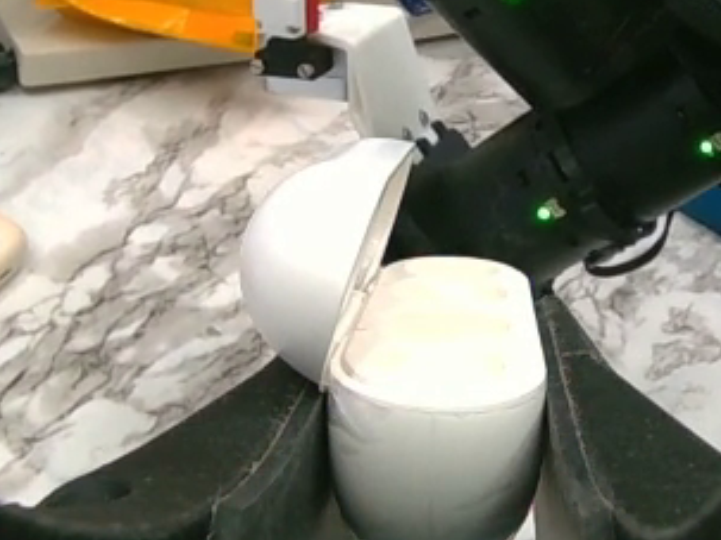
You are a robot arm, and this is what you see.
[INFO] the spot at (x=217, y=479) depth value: 8.2 cm.
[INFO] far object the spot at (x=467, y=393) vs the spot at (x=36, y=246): The spot at (x=36, y=246).
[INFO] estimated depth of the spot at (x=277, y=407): 10.1 cm.
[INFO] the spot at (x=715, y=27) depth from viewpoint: 25.2 cm.
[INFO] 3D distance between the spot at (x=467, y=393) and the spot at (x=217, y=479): 2.6 cm.
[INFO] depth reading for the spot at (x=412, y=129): 35.0 cm.
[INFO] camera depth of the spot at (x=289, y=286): 10.1 cm.
